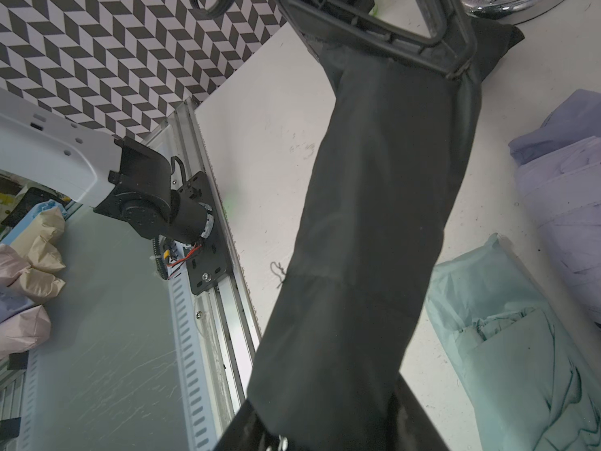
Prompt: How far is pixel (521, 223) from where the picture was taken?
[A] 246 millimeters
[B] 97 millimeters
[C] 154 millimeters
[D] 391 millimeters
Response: [A] 246 millimeters

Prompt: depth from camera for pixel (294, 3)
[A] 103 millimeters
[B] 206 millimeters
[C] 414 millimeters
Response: [A] 103 millimeters

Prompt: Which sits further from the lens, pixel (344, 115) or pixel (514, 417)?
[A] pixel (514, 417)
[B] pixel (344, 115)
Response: [A] pixel (514, 417)

